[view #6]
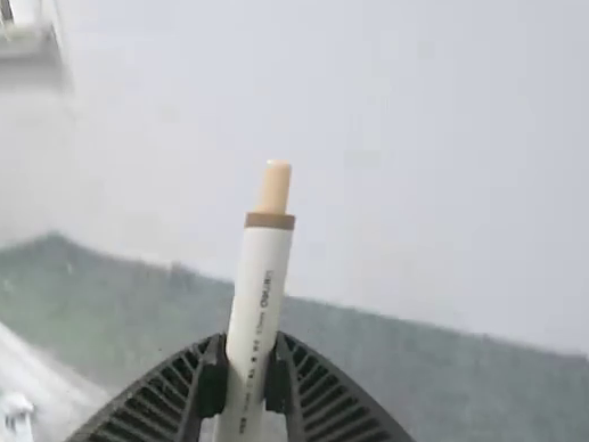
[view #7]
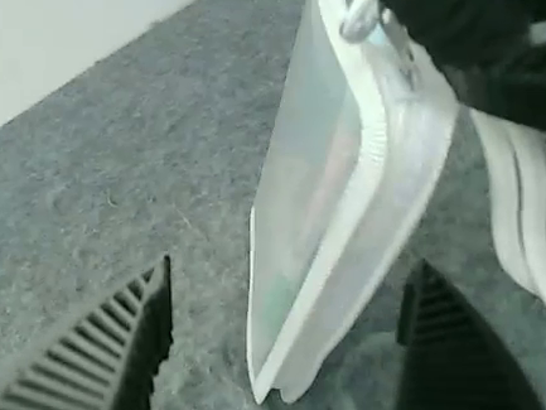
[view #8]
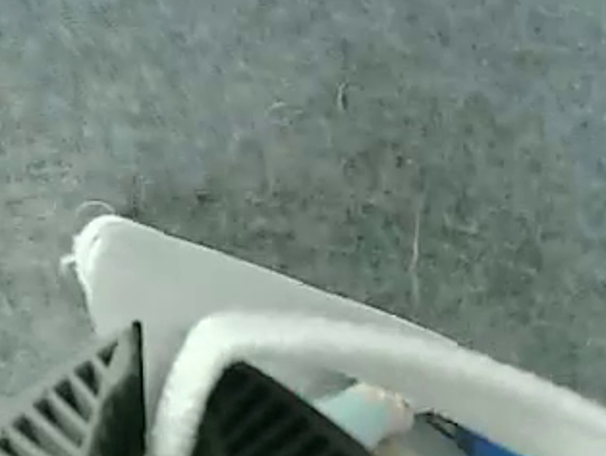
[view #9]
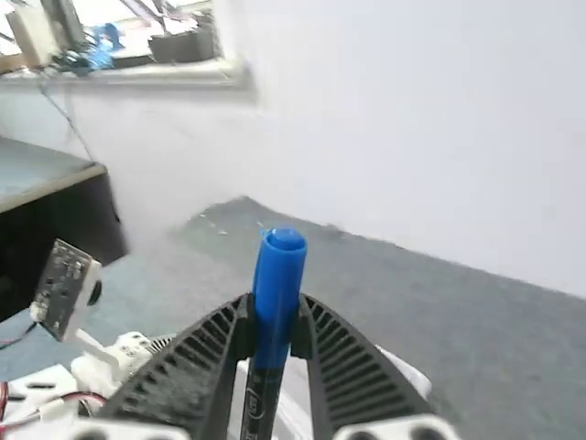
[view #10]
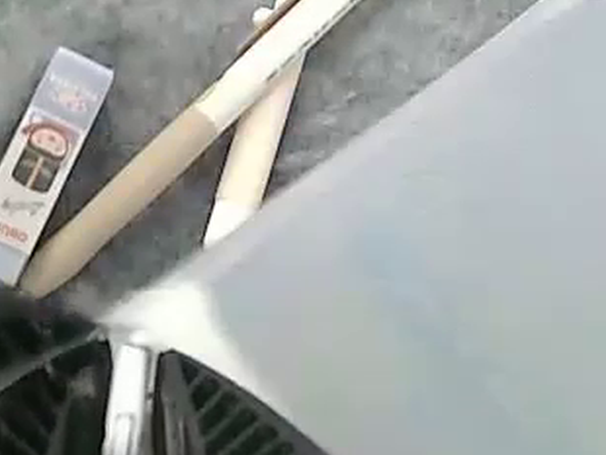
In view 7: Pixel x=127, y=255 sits 34 cm from the camera.
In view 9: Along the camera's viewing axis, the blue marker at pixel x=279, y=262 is 11 cm out.
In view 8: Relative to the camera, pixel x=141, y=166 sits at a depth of 32 cm.
